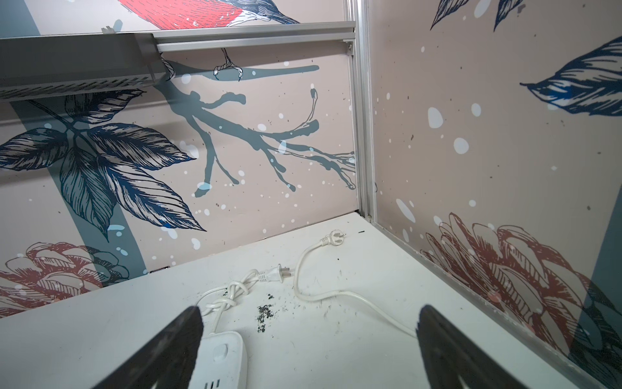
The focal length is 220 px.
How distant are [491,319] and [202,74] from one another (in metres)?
0.62

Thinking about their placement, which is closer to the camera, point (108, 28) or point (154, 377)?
point (154, 377)

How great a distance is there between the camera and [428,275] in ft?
1.19

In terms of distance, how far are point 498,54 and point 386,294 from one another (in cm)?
32.6

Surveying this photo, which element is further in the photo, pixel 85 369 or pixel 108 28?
pixel 108 28

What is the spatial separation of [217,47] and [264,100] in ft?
0.42

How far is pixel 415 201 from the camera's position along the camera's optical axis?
45.4 cm

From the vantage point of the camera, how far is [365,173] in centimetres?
59.7

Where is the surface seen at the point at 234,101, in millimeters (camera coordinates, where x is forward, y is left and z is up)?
(483, 168, 184)

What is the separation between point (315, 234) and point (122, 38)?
1.485 feet

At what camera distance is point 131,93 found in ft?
1.39

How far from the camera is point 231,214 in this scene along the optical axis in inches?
21.36

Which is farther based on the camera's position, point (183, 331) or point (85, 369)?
point (85, 369)

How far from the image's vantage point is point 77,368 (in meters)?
0.30

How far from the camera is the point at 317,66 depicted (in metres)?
0.51

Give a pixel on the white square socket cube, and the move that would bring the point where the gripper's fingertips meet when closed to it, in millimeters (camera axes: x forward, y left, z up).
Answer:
(222,353), offset (162, 102, -129)

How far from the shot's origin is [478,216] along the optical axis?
0.33 m

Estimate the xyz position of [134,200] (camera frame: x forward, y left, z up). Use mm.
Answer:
(470, 379, -20)
